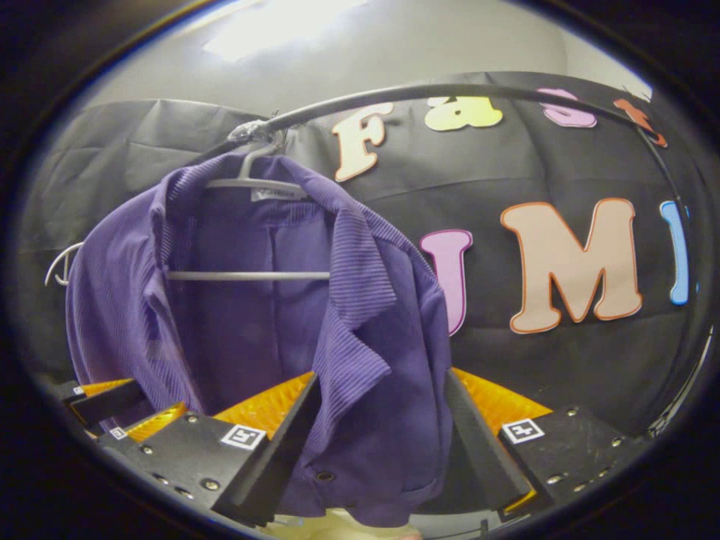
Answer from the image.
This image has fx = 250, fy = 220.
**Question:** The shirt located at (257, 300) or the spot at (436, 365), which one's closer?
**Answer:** The shirt located at (257, 300)

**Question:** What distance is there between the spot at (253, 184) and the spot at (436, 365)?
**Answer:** 28.9 cm

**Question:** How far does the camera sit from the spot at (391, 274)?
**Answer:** 21.1 cm

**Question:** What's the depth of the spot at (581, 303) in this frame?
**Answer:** 33.0 cm

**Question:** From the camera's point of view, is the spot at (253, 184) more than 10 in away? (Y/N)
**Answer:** N

